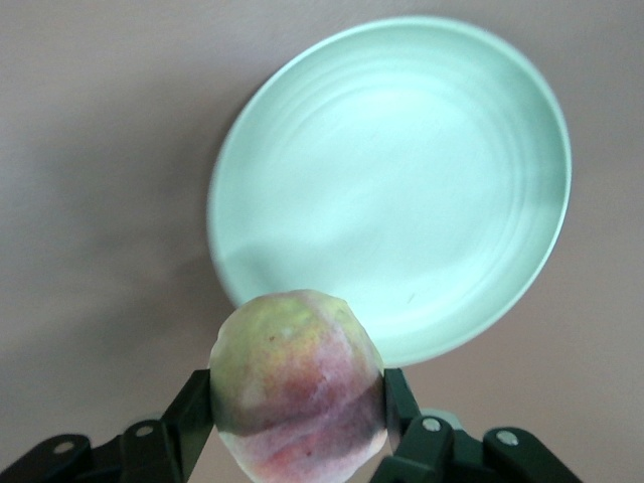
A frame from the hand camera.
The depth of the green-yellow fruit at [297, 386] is 143 mm.
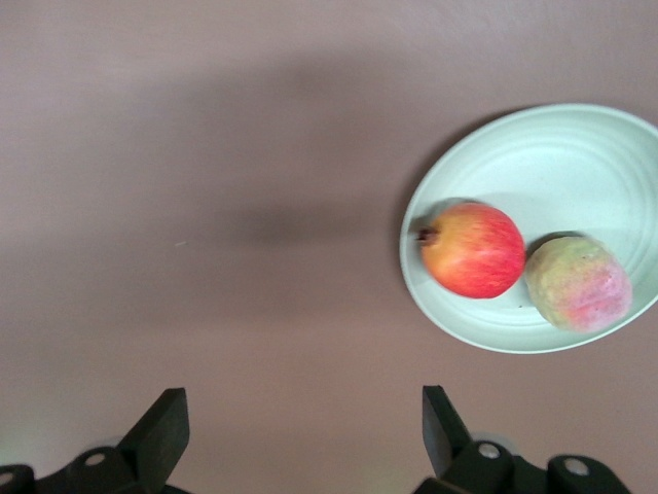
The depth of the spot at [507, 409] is 445 mm.
